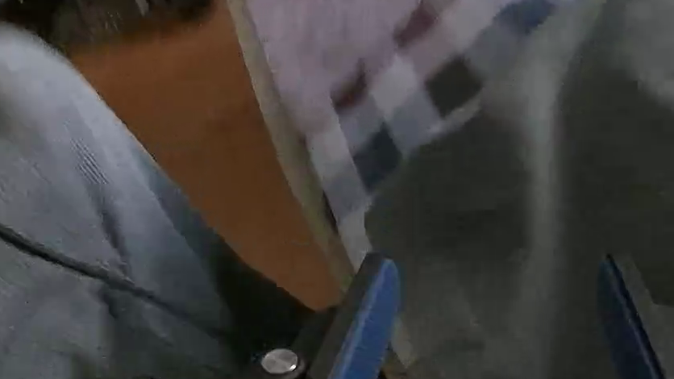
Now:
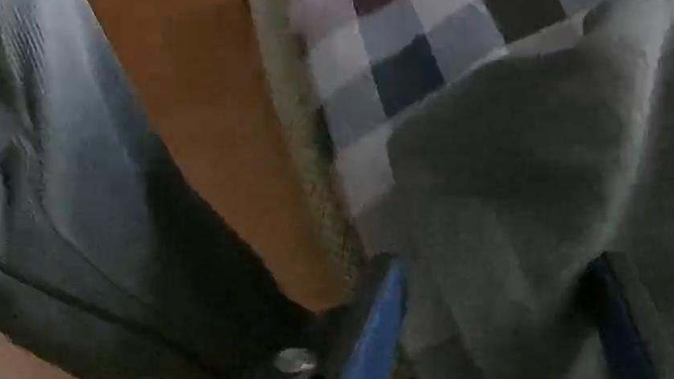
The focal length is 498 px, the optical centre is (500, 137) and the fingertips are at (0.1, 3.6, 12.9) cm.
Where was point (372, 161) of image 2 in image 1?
[357, 234]
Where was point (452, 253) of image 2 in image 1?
[417, 299]
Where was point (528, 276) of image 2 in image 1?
[476, 311]
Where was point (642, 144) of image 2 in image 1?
[550, 184]
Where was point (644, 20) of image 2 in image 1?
[530, 80]
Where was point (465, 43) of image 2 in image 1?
[414, 125]
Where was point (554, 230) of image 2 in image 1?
[493, 269]
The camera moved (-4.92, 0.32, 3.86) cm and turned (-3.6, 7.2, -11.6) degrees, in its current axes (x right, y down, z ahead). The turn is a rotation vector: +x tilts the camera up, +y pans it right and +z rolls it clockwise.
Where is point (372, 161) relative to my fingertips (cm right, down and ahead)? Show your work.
In image 1: (357, 234)
Lens distortion: small
Corrected for the turn = (357, 234) rotated by (3.6, -7.2, 11.6) degrees = (274, 168)
Parallax in x = 274 - 372 = -98 px
Pixels from centre = 274 - 500 = -226 px
Depth = (focal length * move right - pixels from centre * move ahead) / parallax = (498 * (-4.92) - (-226) * 3.86) / (-98) = (-2450.16 - (-872.36)) / (-98) = -1577.8 / (-98) = 16.1 cm
Right of the camera: about -4.3 cm
Down from the camera: about 0.8 cm
Offset = (right, down, depth) - fingertips = (-4.3, 0.8, 16.1) - (0.1, 3.6, 12.9) = (-4.4, -2.8, 3.2) cm
Between the fingers? no
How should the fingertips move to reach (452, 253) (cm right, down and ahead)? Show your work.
In image 1: (417, 299)
Lens distortion: small
Corrected for the turn = (417, 299) rotated by (3.6, -7.2, 11.6) degrees = (325, 243)
Parallax in x = 325 - 452 = -127 px
Pixels from centre = 325 - 500 = -175 px
Depth = (focal length * move right - pixels from centre * move ahead) / parallax = (498 * (-4.92) - (-175) * 3.86) / (-127) = (-2450.16 - (-675.5)) / (-127) = -1774.66 / (-127) = 14.0 cm
Right of the camera = (x - centre x) * depth / focal length = (452 - 500) * 14.0 / 498 = -1.3 cm
Down from the camera = (y - centre y) * depth / focal length = (253 - 137) * 14.0 / 498 = 3.3 cm
Offset = (right, down, depth) - fingertips = (-1.3, 3.3, 14.0) - (0.1, 3.6, 12.9) = (-1.4, -0.3, 1.1) cm
Between the fingers? maybe
